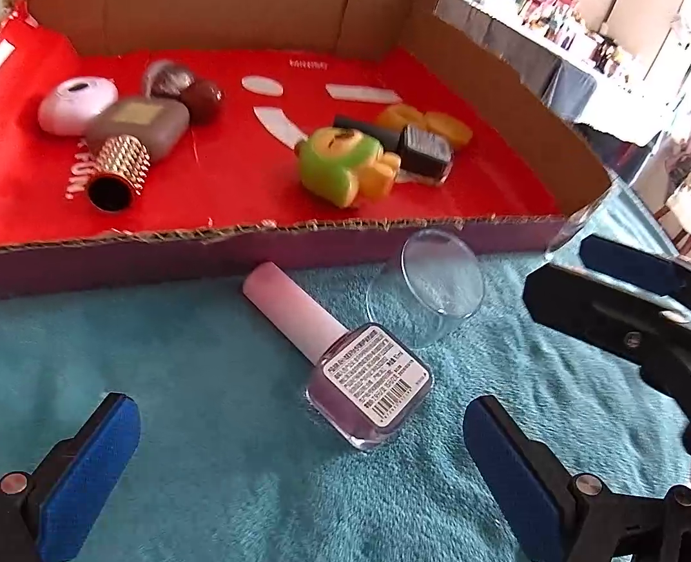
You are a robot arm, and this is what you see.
What's the depth to the point at (168, 312)? Answer in inches.
5.5 in.
What's the z-distance of the point at (222, 537) from the camera? Answer in inches.
3.8 in.
How far off is the point at (241, 557) from whoever took this picture? Answer in inches.
3.8 in.
From the viewpoint of this shot, is the point at (93, 103) under 5 in away? Return a boolean.
False
